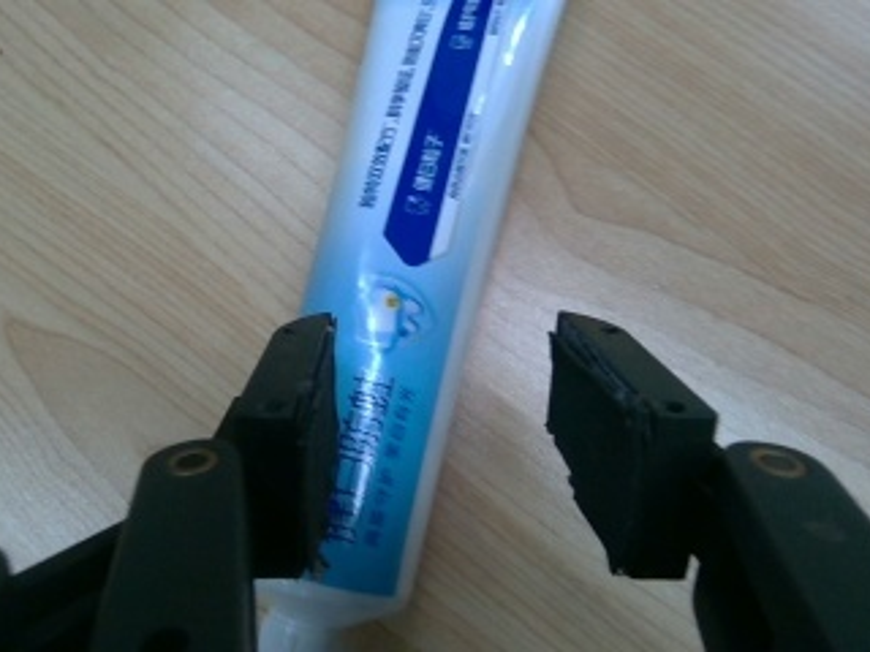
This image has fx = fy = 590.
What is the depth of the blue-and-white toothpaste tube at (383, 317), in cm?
14.0
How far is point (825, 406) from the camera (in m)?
0.139
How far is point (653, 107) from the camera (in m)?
0.161
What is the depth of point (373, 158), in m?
0.140
